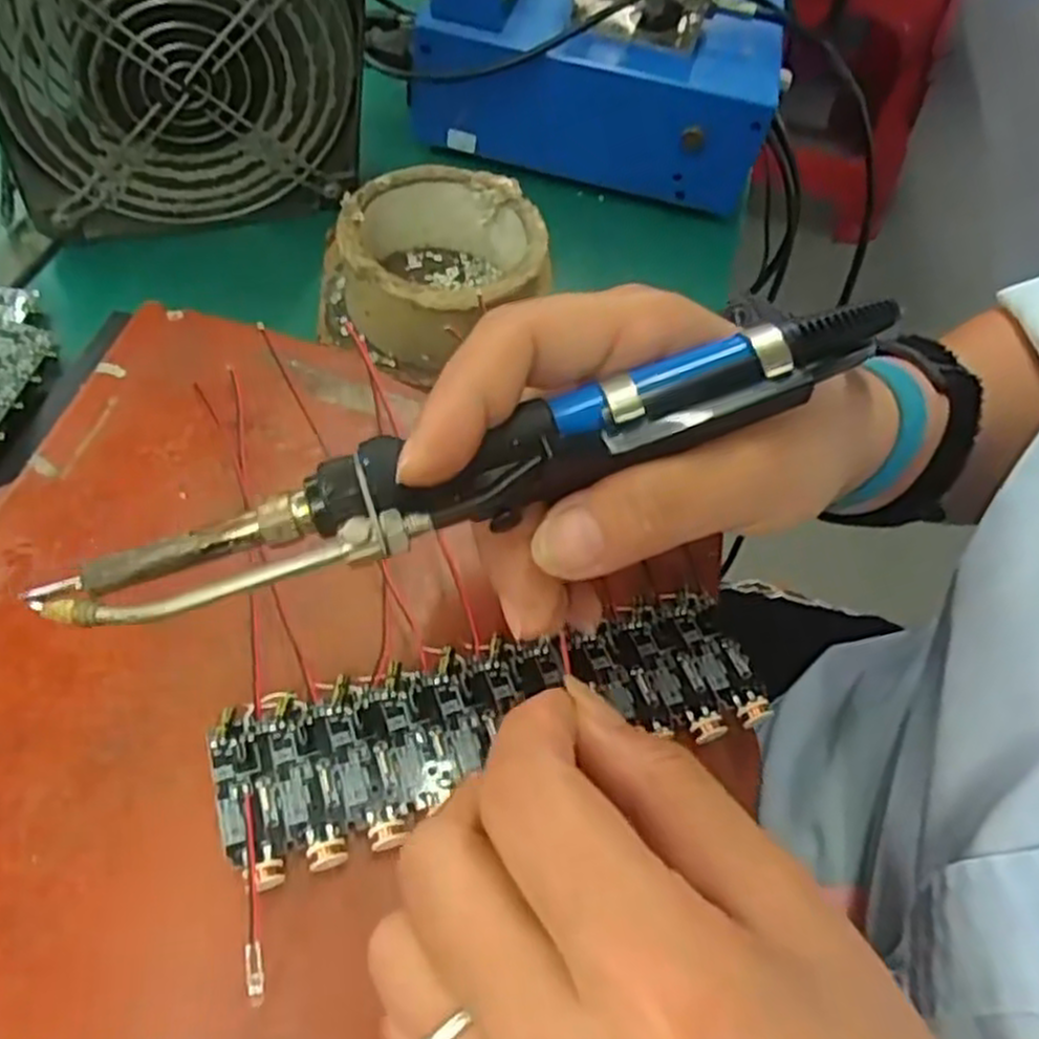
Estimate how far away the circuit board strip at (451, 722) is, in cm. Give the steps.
Edge pixels: (217, 821), (740, 648)
Actual span ≈ 15.6 cm
Span in pixels = √((740 − 217)² + (821 − 648)²) = 551 px
Focal length ≈ 820 px
Depth = focal length × actual span / span in pixels = 820 × 15.6 / 551 = 23.2 cm
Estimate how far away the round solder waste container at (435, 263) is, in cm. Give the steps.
Edge pixels: (321, 276), (552, 276)
Actual span ≈ 10.1 cm
Span in pixels = 552 − 321 = 231 px
Depth = focal length × actual span / span in pixels = 820 × 10.1 / 231 = 35.9 cm
